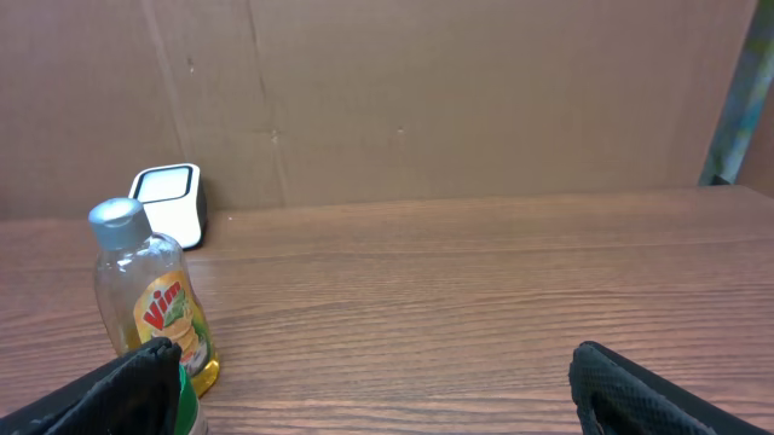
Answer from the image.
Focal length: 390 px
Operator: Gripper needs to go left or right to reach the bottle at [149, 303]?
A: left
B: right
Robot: A
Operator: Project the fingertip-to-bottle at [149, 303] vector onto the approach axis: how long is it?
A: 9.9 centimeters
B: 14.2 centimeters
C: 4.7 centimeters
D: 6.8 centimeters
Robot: B
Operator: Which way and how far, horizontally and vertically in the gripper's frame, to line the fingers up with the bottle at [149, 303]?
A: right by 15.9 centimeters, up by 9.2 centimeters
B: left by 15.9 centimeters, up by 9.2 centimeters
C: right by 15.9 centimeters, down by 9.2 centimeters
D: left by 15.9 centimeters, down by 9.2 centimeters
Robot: D
